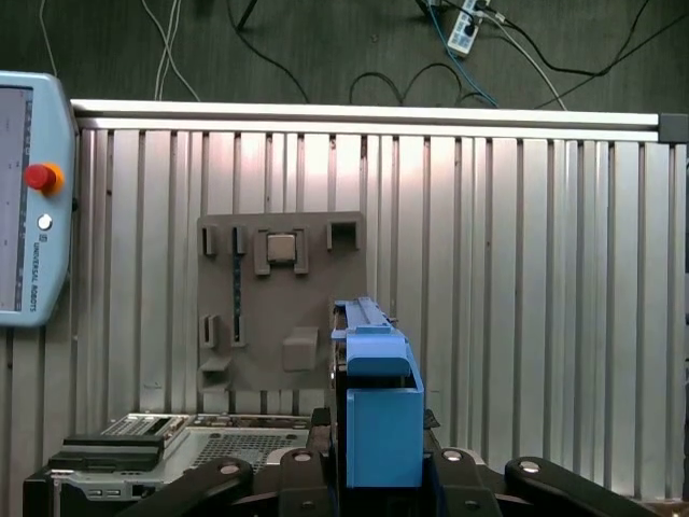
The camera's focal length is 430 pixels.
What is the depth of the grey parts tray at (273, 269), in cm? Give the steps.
True span ≈ 21.5 cm
Edges: (281, 214), (283, 388)
Span in pixels = sqrt((283 - 281)^2 + (388 - 214)^2) = 174 px
Distance from the camera = focal length * true span / span in pixels = 430 * 21.5 / 174 = 53.1 cm
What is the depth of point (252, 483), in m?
0.105
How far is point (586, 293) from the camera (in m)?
0.544
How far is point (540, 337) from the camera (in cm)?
54.2
